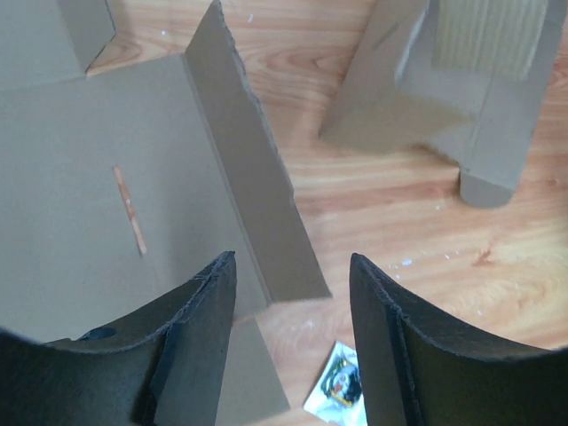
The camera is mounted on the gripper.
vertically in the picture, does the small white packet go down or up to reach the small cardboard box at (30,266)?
up
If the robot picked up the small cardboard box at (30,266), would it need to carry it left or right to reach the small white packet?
right
